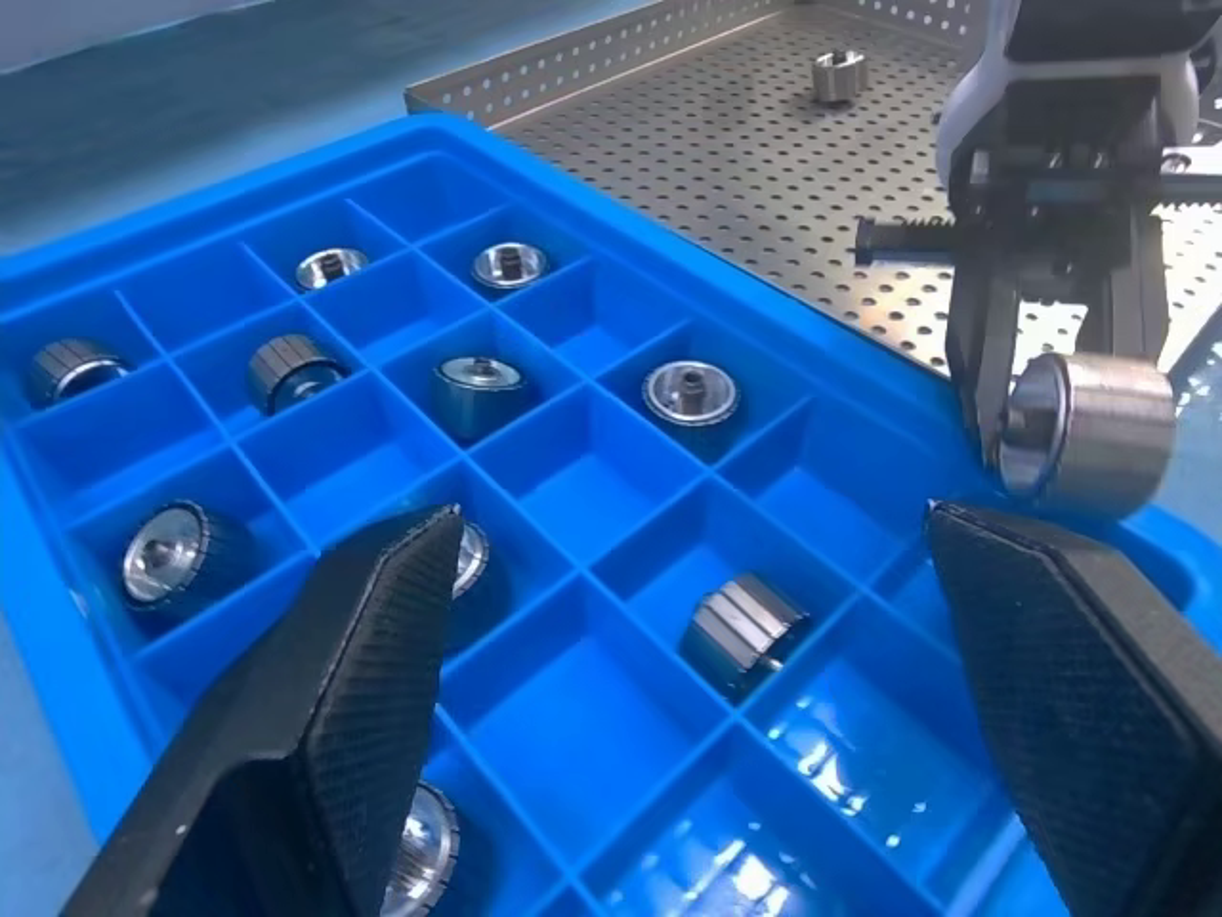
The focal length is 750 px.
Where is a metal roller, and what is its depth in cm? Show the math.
Pixel: (1089, 430)
Edge pixels: (1076, 509), (1098, 356)
Size in pixels = sqrt((1098 - 1076)^2 + (509 - 356)^2) = 155 px
Actual size ≈ 3.5 cm
Distance from the camera = focal length * actual size / size in pixels = 750 * 3.5 / 155 = 16.9 cm
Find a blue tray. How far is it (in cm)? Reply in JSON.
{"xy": [613, 788], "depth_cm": 19.3}
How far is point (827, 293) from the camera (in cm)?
35.1
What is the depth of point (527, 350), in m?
0.274
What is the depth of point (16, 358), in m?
0.270
